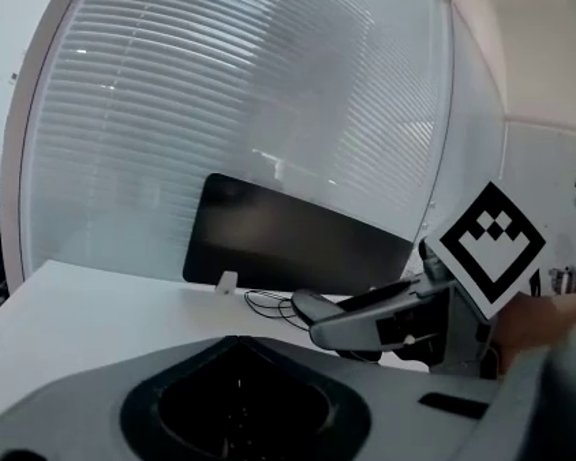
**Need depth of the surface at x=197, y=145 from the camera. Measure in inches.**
14.5

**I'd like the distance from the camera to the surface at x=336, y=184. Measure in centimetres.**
56.2

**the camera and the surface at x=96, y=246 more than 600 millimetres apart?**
No

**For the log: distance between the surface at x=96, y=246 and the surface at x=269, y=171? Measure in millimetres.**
415

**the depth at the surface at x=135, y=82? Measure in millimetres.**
274

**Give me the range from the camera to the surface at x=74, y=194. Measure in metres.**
0.263

